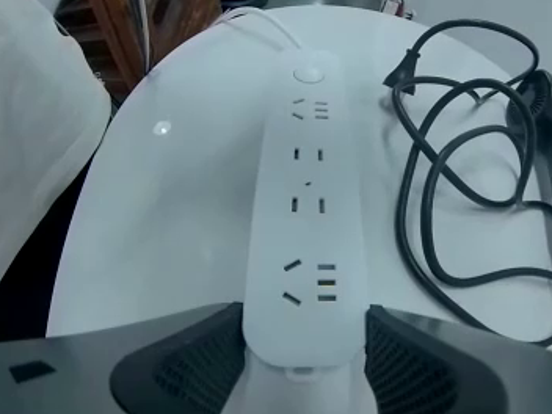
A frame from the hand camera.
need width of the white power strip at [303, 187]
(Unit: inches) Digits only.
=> 1.9
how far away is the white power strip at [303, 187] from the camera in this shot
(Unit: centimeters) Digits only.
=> 10.7
